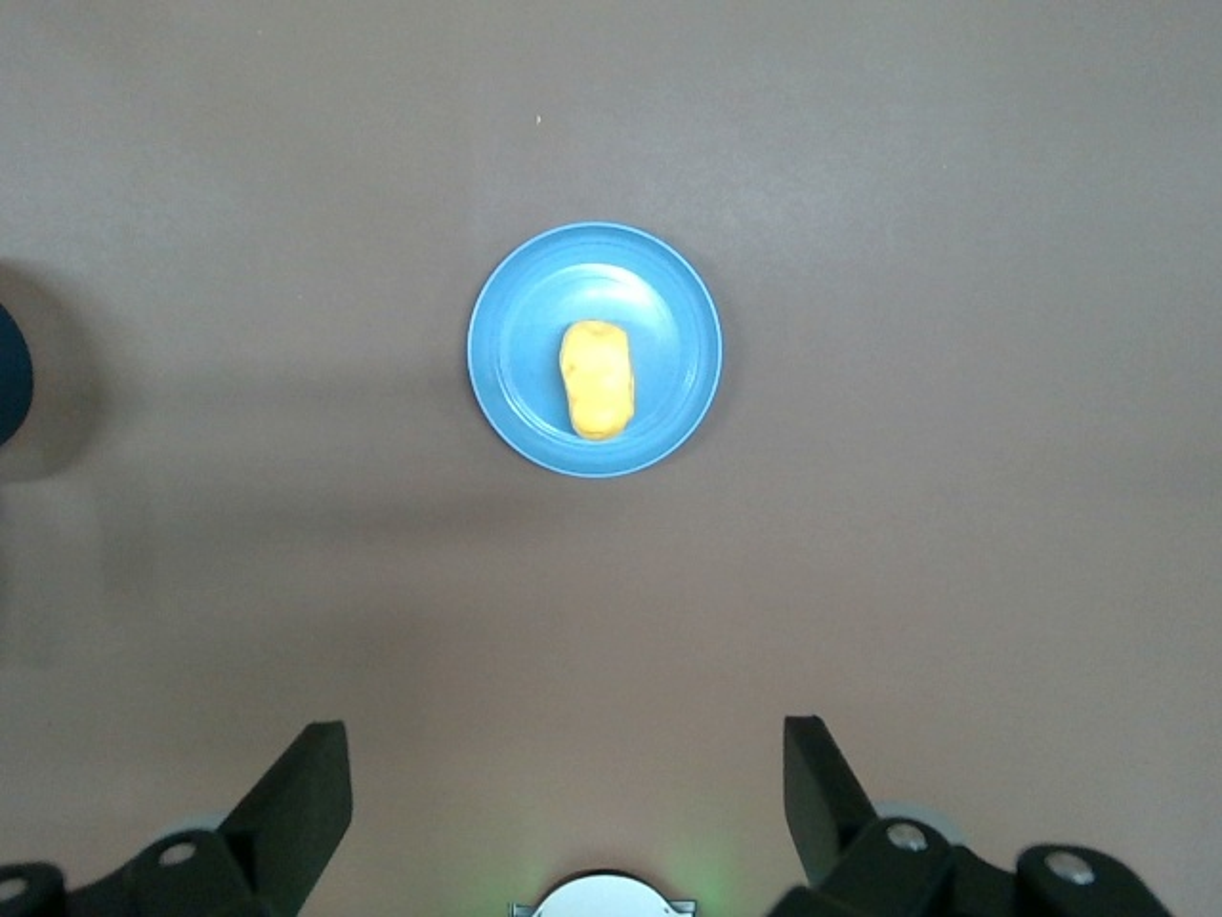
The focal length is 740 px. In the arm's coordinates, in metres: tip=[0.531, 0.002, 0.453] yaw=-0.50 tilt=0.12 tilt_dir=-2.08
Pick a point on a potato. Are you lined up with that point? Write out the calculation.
Potato: at (596, 377)
Where the gripper would land: (595, 415)
Offset right in the image ≈ 0.001 m
Offset up in the image ≈ 0.029 m
Image right, in the arm's axes = (cos(yaw), sin(yaw)) = (cos(-0.50), sin(-0.50)) = (0.878, -0.479)
Image up, in the arm's axes = (-sin(yaw), cos(yaw)) = (0.479, 0.878)
Move = offset right × image right + offset up × image up = 0.001 × (0.878, -0.479) + 0.029 × (0.479, 0.878) = (0.015, 0.025) m
New position = tip + move = (0.531, 0.002) + (0.015, 0.025) = (0.546, 0.027) m
Length of the move = √(0.015² + 0.025²) = 0.029 m
Lined up (within 0.02 m)? 0.029 ≥ 0.02, so no
